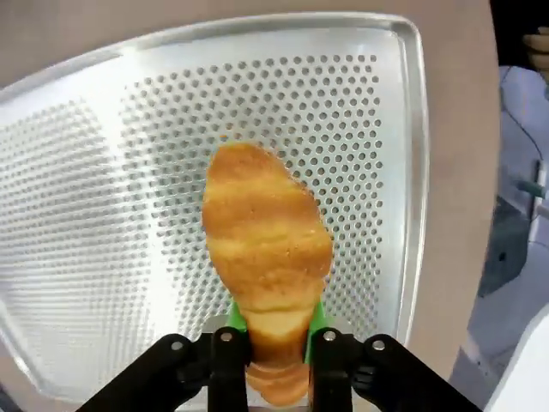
<question>Give the depth of the bread at (267, 249) relative to the camera.</question>
<answer>108 mm</answer>
<question>Give an estimate of the distance between the surface at (331, 366) and the tray at (104, 215).</question>
<answer>180 mm</answer>
<question>Tell me if the tray at (104, 215) is beyond 300 mm from the camera. Reply YES or NO.</question>
<answer>NO</answer>
<question>Which object has the greater depth, the surface at (118, 358) or the surface at (500, 348)?</question>
<answer>the surface at (500, 348)</answer>
<question>How far is the surface at (39, 354) from where the picture was taken?</question>
<answer>236 mm</answer>
<question>Which is the more distant of the surface at (331, 366) and the surface at (83, 263)?</question>
<answer>the surface at (83, 263)</answer>
<question>What is the Euclidean distance between the bread at (267, 249) and the surface at (39, 354)?</question>
<answer>310 mm</answer>
<question>Estimate how far from the lens the surface at (221, 35) is.</question>
<answer>160 mm</answer>
